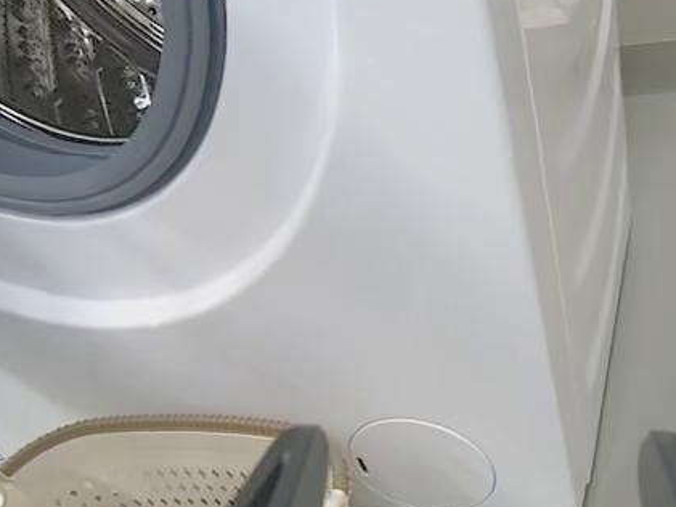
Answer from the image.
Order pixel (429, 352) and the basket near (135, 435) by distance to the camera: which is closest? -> pixel (429, 352)
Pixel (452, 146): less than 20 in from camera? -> yep
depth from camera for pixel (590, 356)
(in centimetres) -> 56.2 cm
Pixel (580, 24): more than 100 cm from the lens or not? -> nope
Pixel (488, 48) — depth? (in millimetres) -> 348 mm
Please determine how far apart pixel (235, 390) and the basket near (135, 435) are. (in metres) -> 0.096 m
